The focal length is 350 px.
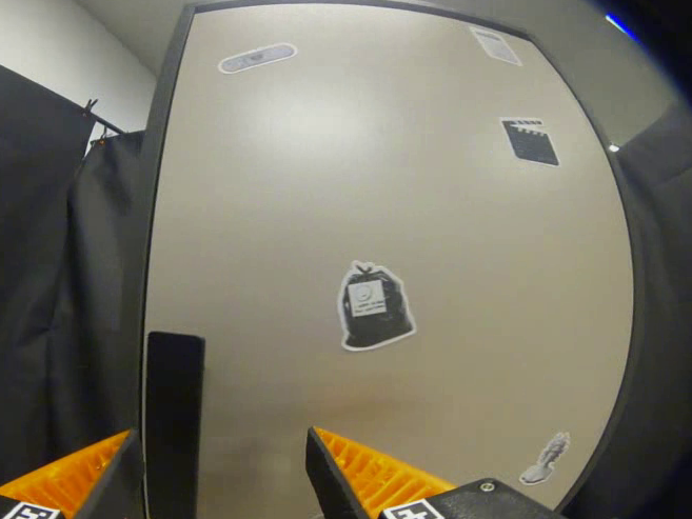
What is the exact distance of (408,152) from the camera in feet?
0.652

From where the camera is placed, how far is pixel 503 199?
0.645 feet

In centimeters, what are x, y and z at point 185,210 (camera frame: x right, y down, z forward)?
(-9.3, -3.5, 18.3)

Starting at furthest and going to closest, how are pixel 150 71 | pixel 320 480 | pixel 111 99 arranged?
pixel 150 71 > pixel 111 99 > pixel 320 480

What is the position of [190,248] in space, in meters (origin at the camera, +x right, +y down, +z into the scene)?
(-0.088, -0.008, 0.178)

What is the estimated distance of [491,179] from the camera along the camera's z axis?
19.9 cm

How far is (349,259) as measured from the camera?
183 mm

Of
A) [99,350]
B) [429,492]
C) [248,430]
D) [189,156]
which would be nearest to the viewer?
[429,492]

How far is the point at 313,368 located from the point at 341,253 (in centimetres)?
7.1

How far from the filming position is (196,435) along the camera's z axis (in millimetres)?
128

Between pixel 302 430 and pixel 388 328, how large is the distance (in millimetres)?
77

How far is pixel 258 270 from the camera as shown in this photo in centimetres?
17.9

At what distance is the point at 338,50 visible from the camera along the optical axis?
21.8cm

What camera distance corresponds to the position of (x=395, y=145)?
199 millimetres

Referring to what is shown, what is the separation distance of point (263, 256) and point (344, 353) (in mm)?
74

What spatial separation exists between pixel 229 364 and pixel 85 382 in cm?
75.3

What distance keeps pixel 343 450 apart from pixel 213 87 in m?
0.263

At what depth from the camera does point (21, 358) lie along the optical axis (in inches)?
18.96

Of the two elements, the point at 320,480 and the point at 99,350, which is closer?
the point at 320,480

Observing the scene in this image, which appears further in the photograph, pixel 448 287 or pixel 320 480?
pixel 448 287

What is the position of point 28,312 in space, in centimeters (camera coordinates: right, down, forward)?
(-74.8, 13.7, 53.8)

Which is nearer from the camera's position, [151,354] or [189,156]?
[151,354]

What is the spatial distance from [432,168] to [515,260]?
0.257 feet
